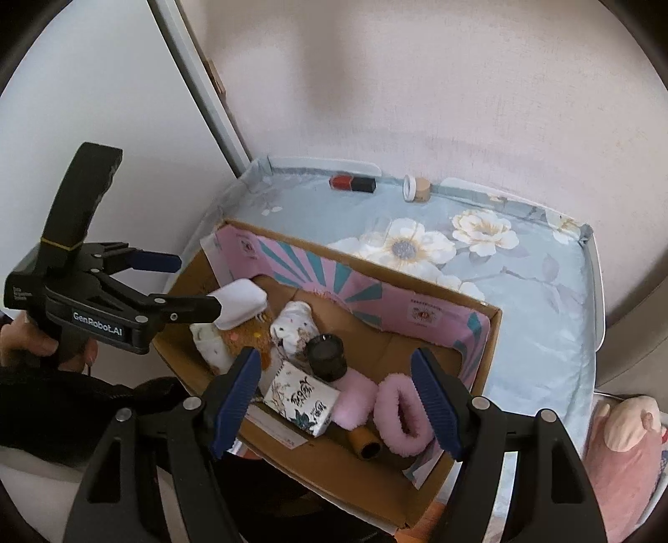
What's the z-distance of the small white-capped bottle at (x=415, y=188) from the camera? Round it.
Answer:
14 in.
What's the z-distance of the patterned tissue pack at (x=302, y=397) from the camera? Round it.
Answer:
8 in.
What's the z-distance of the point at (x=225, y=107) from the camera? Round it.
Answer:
16 in.
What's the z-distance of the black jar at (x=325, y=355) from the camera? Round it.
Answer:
9 in.
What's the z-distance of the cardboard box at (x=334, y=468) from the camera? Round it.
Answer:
6 in.
